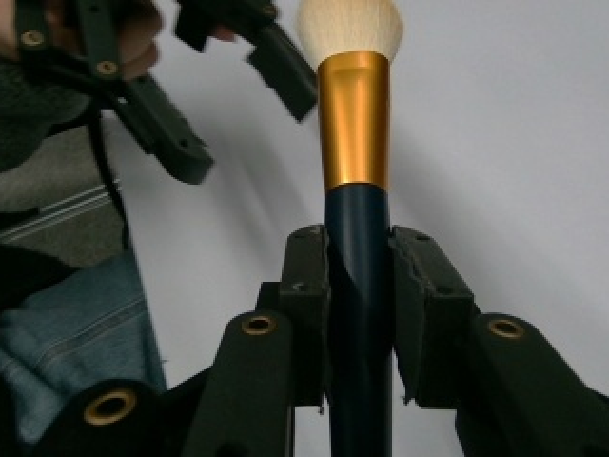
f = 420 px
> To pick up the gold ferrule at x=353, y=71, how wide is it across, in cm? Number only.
1.6
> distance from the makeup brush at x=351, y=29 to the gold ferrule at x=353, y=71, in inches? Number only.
0.4
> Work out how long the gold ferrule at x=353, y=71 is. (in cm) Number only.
3.1
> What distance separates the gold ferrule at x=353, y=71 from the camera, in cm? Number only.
9.7
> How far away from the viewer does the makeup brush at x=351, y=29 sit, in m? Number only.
0.098
